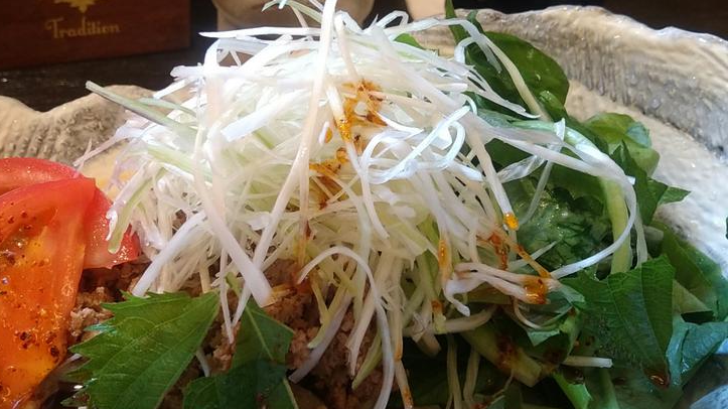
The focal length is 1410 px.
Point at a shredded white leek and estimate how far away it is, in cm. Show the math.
Position in the image: (347, 186)
Edge pixels: (120, 143), (627, 234)
Size in the image = √((627 − 120)² + (234 − 143)²) = 515 px
Physical size ≈ 14.2 cm
Depth = focal length × physical size / size in the image = 1410 × 14.2 / 515 = 38.9 cm
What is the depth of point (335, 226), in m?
0.38
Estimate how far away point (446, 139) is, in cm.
38.8
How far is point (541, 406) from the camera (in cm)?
38.5
